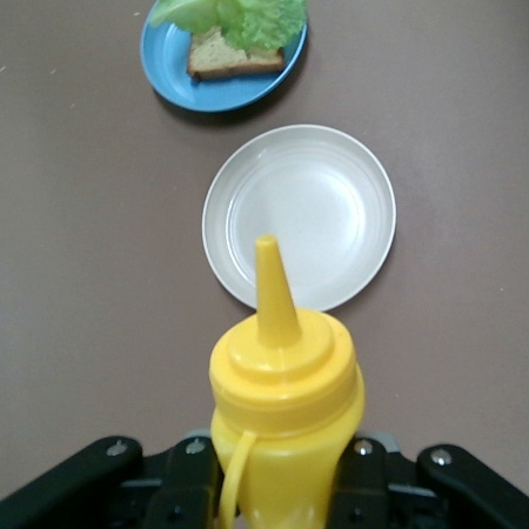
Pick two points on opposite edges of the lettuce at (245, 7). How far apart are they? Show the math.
Real span ≈ 16.0 cm
Edge pixels: (154, 7), (305, 7)
Span in pixels = 305 - 154 = 151 px
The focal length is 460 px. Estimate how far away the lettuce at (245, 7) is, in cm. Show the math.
Depth = focal length × real span / span in pixels = 460 × 16.0 / 151 = 48.7 cm
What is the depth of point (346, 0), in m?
0.530
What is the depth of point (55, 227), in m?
0.526
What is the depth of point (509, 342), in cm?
42.2
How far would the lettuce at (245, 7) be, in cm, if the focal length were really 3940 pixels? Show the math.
Depth = focal length × real span / span in pixels = 3940 × 16.0 / 151 = 417.5 cm
